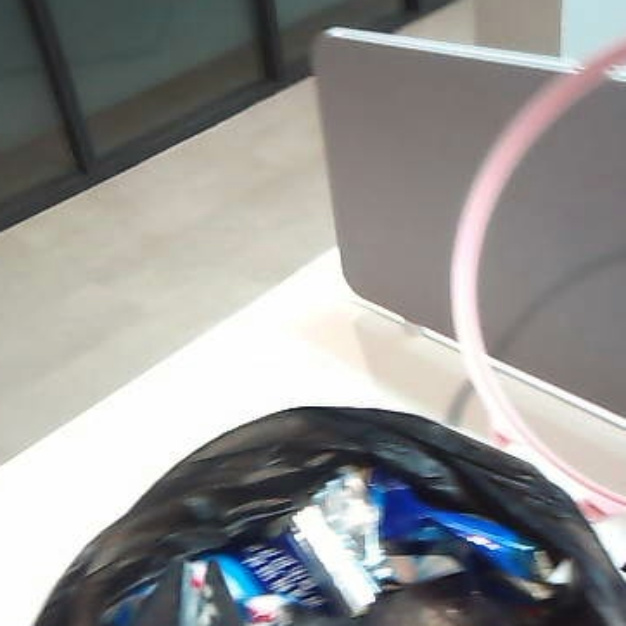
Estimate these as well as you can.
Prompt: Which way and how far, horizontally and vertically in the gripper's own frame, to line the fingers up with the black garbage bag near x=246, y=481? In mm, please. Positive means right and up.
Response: [-3, -212]

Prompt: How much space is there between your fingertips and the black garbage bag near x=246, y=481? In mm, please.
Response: 296

